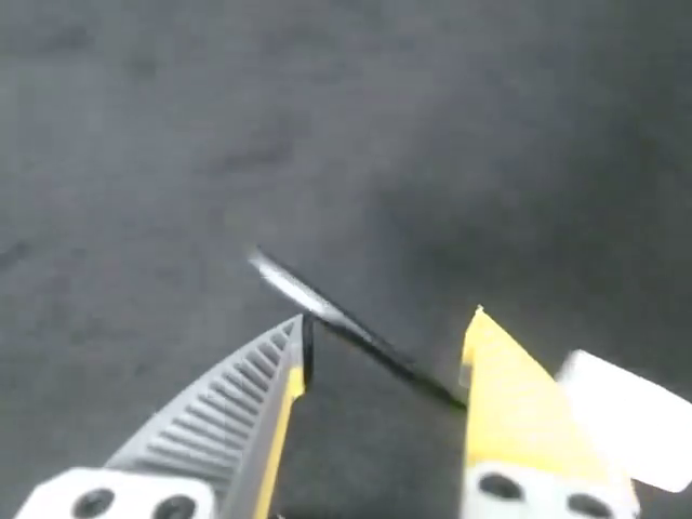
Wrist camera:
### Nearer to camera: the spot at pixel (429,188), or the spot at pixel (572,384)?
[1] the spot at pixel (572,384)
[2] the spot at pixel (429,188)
2

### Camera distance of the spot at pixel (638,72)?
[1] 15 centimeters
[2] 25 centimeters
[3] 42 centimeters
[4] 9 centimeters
1

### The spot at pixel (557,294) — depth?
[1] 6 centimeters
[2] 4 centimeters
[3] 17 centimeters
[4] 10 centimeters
3

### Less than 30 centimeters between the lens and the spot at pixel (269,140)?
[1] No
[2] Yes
2

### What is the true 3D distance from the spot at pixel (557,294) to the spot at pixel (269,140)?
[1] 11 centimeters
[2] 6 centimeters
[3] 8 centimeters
1

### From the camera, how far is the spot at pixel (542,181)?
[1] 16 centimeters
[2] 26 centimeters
1

